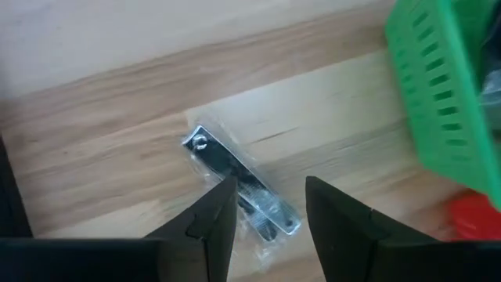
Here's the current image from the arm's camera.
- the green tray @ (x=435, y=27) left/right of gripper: right
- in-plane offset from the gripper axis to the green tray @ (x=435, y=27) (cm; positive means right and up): [6.7, 6.5]
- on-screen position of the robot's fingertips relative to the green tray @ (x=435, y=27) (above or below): below
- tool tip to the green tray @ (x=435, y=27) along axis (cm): 2.0
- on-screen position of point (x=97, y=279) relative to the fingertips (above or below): below
